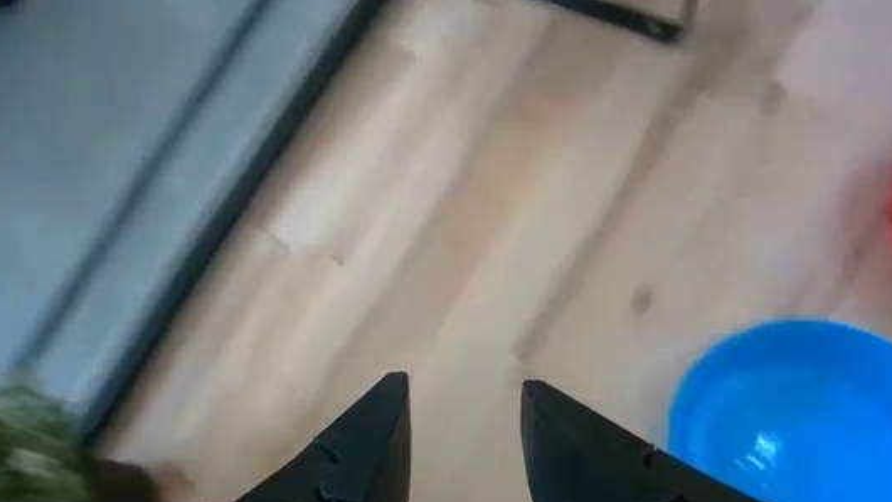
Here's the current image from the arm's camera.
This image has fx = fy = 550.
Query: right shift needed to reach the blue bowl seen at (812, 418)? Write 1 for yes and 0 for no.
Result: 1
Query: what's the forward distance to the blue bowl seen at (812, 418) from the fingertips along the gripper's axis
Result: 14.5 centimeters
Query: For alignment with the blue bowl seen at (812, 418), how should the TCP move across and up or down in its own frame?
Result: 19.1 centimeters to the right, 9.3 centimeters down
